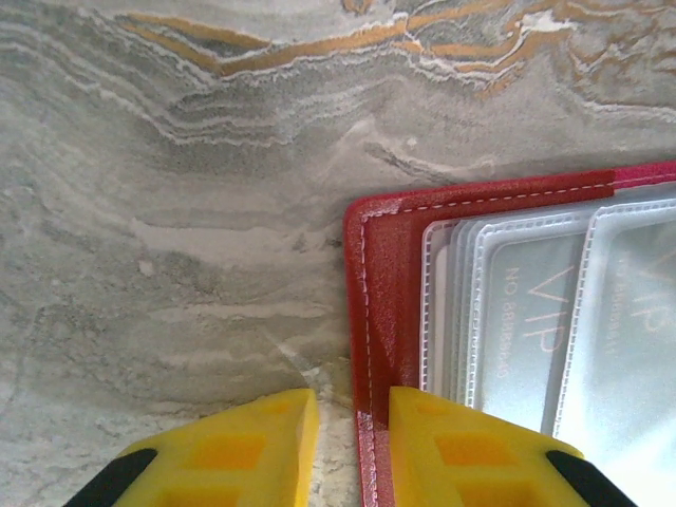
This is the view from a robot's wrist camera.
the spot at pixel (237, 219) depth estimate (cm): 7.4
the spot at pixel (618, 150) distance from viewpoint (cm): 8.8
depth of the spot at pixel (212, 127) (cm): 6.8
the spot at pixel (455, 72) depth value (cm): 7.5
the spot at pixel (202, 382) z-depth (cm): 8.4
